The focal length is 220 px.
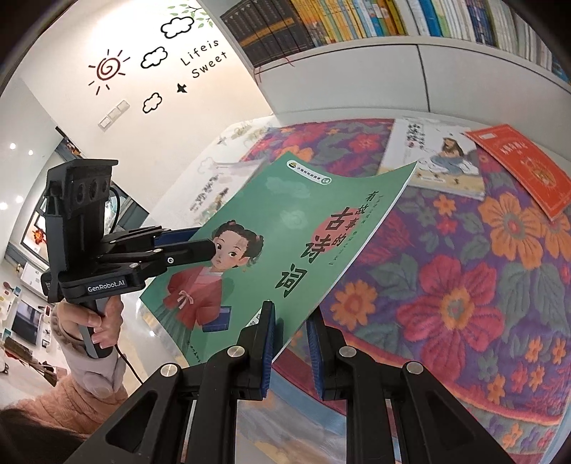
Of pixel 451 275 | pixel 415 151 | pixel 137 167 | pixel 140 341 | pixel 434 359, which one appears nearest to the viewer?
pixel 434 359

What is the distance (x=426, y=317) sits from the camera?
18.2 centimetres

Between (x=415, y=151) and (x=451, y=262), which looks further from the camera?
(x=415, y=151)

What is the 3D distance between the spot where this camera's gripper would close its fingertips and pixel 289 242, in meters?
0.06

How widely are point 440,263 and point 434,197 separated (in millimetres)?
100

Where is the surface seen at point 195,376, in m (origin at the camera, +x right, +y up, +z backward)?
(-0.034, -0.046, -0.067)

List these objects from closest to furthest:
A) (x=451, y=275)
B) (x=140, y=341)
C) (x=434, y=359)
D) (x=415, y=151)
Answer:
(x=434, y=359), (x=451, y=275), (x=415, y=151), (x=140, y=341)

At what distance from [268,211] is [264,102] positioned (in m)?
2.12

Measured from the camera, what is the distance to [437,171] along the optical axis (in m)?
0.25

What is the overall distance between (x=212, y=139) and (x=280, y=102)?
3.998 ft

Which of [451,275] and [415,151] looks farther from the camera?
[415,151]

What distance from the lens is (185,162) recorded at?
4.805 feet

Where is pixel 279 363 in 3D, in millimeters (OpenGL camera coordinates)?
(-9, -123, -225)

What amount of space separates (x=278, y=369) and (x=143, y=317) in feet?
1.14

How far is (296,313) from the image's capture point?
0.12 meters

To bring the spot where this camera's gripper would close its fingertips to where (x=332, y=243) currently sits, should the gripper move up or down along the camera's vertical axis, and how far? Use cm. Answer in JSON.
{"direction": "up", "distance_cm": 4.3}

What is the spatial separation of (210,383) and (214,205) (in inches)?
13.66

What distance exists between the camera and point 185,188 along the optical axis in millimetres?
633

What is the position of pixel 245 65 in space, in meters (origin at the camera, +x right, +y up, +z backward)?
(-0.134, 0.592, -0.497)

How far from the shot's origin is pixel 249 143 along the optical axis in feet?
1.96

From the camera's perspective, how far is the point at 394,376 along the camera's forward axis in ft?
0.21

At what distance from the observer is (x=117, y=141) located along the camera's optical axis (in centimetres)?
102.4

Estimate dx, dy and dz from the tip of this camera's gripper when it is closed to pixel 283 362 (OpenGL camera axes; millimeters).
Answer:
(-6, -85, -95)

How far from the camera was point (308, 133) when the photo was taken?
0.45m

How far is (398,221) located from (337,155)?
185mm

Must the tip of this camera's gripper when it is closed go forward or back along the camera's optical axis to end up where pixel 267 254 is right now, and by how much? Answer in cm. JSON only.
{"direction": "forward", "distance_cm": 4.5}

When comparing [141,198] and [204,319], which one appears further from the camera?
[141,198]
